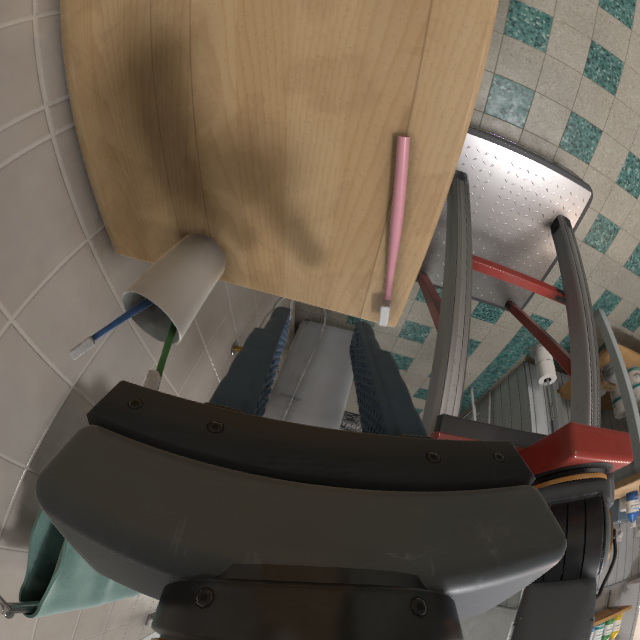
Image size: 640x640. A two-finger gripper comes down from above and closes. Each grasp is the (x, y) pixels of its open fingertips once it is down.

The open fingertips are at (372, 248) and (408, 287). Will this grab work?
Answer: No

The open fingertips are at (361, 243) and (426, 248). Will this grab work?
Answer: Yes

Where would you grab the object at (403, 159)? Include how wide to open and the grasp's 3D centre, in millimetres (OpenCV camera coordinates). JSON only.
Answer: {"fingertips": [[376, 238], [412, 243]], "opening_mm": 30, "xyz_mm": [60, -64, 226]}

